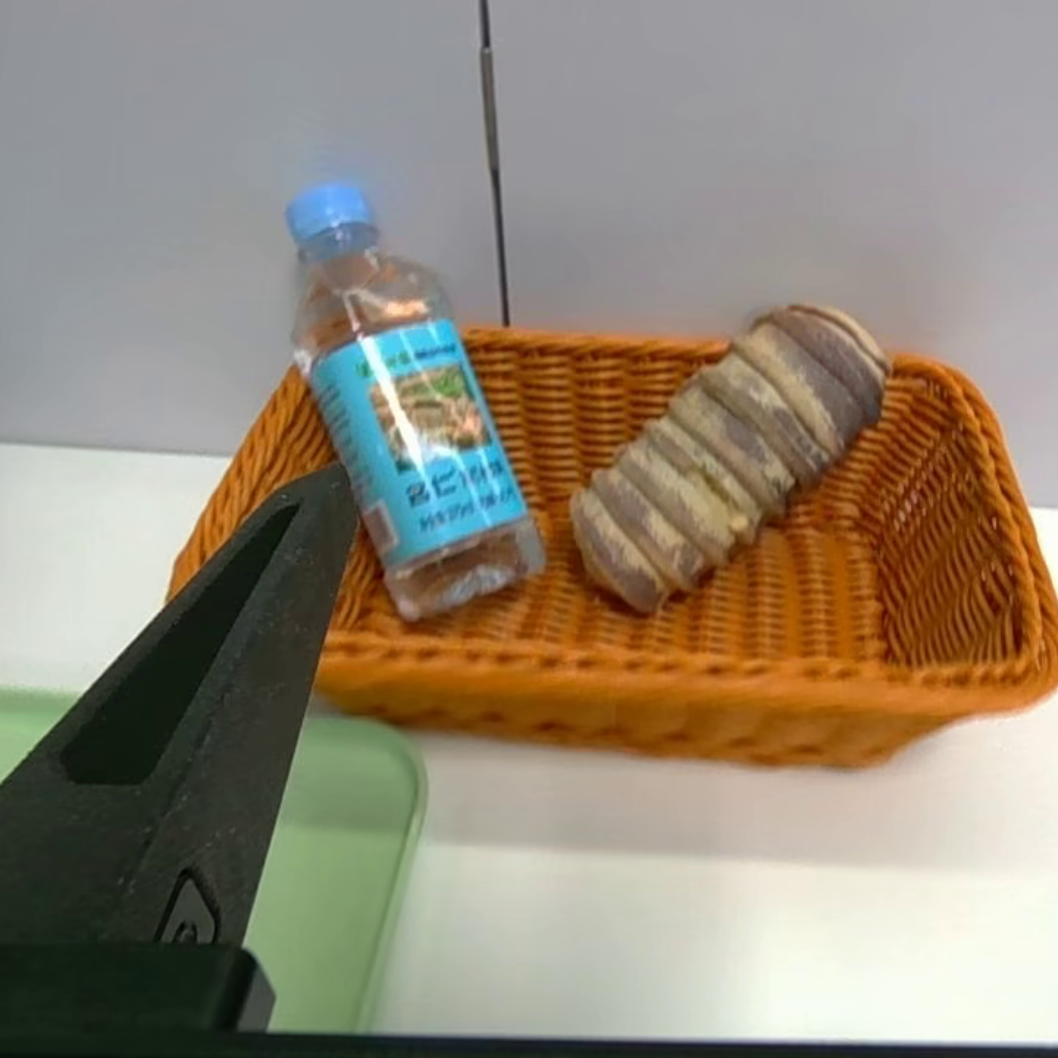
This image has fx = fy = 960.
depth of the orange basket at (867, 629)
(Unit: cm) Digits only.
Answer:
40.1
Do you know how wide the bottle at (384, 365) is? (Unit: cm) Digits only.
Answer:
5.9
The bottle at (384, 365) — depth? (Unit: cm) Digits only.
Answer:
35.8
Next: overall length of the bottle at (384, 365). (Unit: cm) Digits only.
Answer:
17.3
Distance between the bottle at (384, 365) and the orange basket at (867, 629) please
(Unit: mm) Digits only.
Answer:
222
